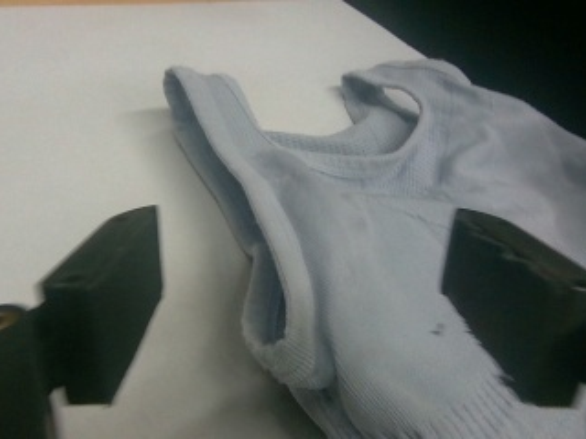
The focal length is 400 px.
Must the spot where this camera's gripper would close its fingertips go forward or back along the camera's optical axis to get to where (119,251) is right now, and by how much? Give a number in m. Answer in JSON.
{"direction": "back", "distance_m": 0.042}

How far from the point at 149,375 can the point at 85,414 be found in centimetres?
2.5

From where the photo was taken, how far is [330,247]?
170mm

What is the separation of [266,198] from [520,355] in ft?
0.402

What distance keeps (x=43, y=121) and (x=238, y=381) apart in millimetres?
188

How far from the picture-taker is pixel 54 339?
0.204 ft

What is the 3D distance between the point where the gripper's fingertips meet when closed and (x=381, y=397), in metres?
0.060

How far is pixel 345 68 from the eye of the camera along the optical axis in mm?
388

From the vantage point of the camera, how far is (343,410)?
0.466 ft

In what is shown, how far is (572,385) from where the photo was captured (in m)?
0.074

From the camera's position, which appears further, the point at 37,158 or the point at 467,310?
the point at 37,158

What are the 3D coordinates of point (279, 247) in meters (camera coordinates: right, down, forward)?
(-0.006, 0.011, 0.161)

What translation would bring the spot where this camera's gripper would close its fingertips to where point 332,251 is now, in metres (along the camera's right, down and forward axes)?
(0.014, 0.006, 0.055)

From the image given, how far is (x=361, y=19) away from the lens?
495mm

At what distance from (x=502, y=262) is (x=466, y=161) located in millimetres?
207

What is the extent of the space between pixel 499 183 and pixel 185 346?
0.739 feet

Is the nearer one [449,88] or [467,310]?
[467,310]

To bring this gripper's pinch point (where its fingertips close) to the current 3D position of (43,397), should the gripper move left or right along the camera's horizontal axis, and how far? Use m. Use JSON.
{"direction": "left", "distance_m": 0.033}

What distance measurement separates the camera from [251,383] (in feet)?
0.539

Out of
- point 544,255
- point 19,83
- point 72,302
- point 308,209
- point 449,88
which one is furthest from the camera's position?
point 449,88

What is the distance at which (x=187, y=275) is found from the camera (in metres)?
0.188

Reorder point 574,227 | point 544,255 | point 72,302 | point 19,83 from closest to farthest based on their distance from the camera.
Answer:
point 72,302 → point 544,255 → point 19,83 → point 574,227

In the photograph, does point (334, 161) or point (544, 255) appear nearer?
point (544, 255)

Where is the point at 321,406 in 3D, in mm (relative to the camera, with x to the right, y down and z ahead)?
(10, 67, 142)

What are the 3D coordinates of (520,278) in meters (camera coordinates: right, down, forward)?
(0.043, 0.011, 0.079)

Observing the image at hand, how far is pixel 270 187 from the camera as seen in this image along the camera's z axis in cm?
19.1

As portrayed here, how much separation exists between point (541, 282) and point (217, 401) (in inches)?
4.97
